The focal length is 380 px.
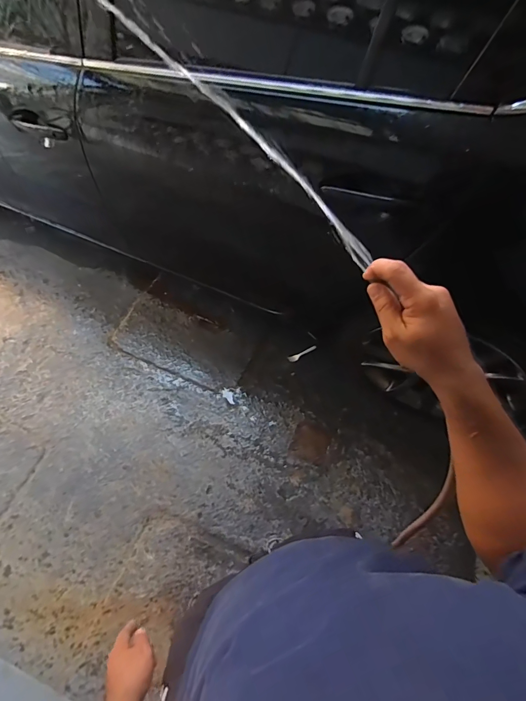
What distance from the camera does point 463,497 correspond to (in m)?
0.398

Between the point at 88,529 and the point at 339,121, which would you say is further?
the point at 88,529

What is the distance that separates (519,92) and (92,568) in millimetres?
1890

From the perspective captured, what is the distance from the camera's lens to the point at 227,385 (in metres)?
1.553

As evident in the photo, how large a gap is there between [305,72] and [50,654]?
252.3 centimetres

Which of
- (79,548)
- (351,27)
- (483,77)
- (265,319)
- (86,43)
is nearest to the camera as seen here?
(86,43)

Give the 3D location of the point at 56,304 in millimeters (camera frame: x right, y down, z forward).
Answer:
(-951, -211, 1749)

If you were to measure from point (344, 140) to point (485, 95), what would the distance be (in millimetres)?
562

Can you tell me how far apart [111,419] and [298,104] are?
1.235 m

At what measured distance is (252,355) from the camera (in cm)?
160.1

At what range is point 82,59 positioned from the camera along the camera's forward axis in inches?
37.91

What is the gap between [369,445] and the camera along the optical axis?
1425 millimetres

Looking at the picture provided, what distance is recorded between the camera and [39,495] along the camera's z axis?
4.469ft

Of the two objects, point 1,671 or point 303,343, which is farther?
point 303,343

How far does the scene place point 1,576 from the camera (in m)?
1.261

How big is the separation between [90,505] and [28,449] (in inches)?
13.07

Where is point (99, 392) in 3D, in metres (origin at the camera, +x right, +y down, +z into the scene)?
(-0.664, 0.169, 1.537)

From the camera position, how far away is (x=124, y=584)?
1.223 m

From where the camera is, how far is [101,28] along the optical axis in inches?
35.49

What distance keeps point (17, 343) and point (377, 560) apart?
69.50 inches

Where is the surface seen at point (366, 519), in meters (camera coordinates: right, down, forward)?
(0.355, 0.581, 1.306)

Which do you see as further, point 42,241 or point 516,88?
point 42,241

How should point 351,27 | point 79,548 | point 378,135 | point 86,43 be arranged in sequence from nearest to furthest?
point 378,135 < point 86,43 < point 79,548 < point 351,27
